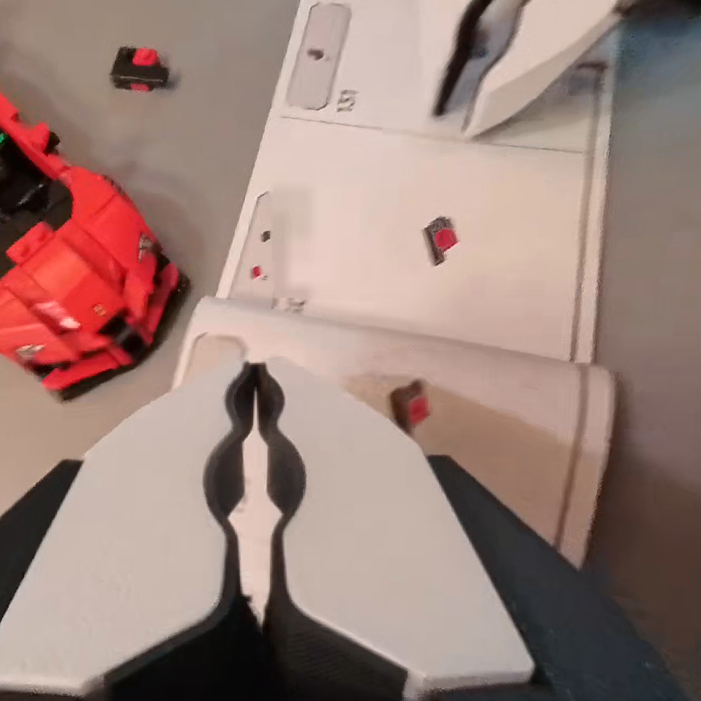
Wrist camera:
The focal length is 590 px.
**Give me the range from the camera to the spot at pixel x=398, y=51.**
Depth: 0.256 m.

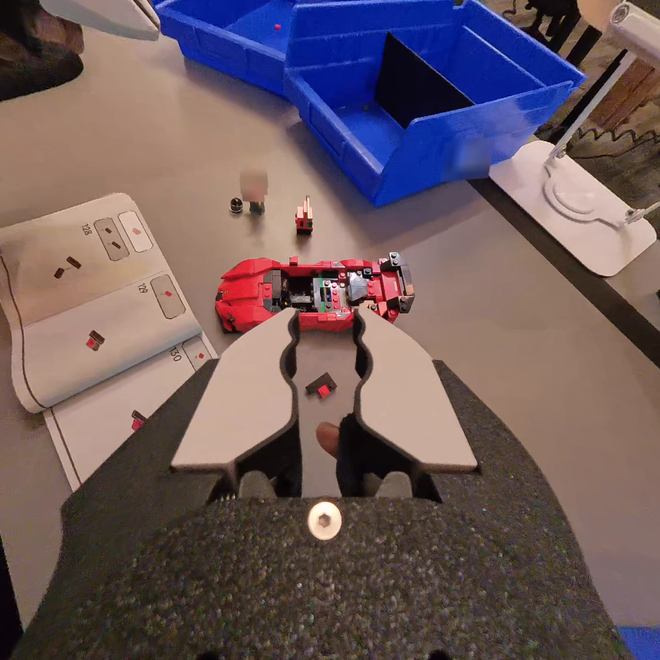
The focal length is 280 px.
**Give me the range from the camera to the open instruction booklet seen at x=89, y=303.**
Depth: 0.239 m.

